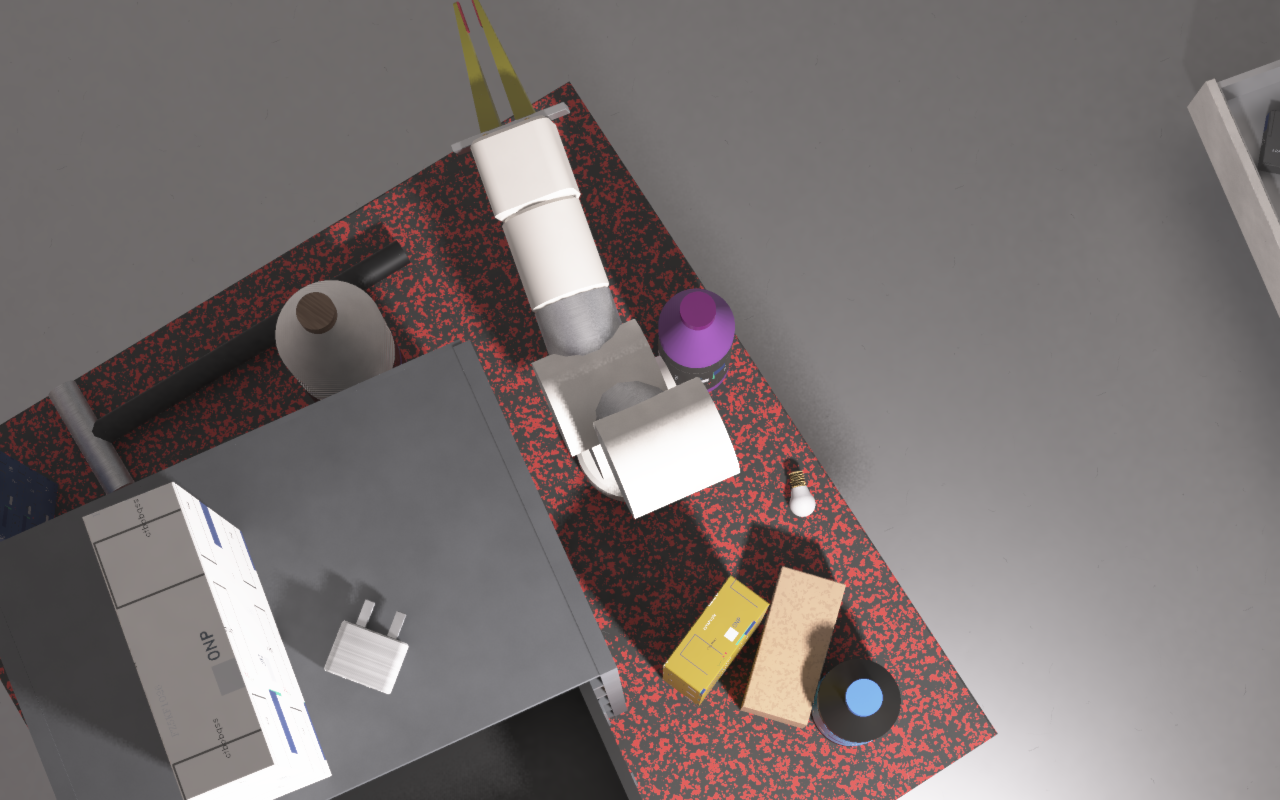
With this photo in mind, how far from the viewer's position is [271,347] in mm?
2051

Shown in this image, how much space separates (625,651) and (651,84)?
110.3 cm

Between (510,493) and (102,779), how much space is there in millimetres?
324

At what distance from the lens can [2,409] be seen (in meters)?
2.83

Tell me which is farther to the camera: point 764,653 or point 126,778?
point 764,653

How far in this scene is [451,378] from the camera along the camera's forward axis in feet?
4.95

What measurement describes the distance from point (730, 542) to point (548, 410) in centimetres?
20.4

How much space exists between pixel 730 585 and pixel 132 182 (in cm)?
134.5

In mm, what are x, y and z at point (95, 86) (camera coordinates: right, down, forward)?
(-705, -406, 2905)

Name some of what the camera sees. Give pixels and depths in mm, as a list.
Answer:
- bottle (856, 703): 1843 mm
- charger (368, 652): 1461 mm

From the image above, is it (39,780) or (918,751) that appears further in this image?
(39,780)

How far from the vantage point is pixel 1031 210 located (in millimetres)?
2864

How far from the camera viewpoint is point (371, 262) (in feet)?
6.69

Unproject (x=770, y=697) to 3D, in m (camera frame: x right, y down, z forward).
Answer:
(0.112, 0.255, 1.923)

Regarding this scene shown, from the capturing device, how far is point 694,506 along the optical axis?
2020 millimetres

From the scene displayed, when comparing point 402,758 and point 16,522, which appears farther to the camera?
point 16,522

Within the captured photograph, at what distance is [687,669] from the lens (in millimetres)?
1820

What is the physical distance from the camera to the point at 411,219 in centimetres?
207.3
